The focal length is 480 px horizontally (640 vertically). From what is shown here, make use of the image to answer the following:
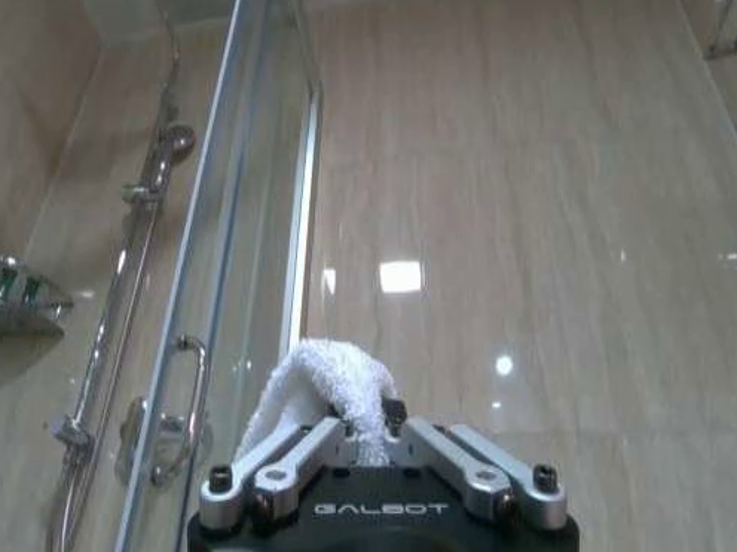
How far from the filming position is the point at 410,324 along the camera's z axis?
1165 millimetres

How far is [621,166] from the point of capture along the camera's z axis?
126.2 centimetres

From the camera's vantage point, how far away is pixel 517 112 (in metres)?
1.38

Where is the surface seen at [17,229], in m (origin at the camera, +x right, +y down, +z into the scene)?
(-1.029, -0.102, 1.346)

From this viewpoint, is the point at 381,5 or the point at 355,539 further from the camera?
the point at 381,5

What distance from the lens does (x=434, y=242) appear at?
124.5 cm

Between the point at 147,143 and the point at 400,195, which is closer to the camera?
the point at 400,195

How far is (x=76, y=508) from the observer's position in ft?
3.47

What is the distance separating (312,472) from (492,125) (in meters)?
1.32

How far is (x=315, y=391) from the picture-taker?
20.9cm

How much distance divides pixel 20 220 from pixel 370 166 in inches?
40.80

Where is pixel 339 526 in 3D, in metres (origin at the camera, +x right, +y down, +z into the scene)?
(-0.008, 0.051, 0.132)

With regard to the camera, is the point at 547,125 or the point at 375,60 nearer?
the point at 547,125

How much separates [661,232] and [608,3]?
652 millimetres

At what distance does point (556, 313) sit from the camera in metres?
1.13

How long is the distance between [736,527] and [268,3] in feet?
4.05

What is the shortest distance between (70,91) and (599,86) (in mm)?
1675

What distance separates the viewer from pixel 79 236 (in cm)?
138.1

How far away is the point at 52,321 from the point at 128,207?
1.048ft

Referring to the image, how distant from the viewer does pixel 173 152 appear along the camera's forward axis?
4.759 feet

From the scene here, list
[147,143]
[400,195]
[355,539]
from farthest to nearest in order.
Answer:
[147,143]
[400,195]
[355,539]

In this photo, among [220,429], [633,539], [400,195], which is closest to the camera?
[220,429]

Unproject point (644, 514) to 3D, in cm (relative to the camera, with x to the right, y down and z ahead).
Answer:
(51.2, 33.3, 94.1)
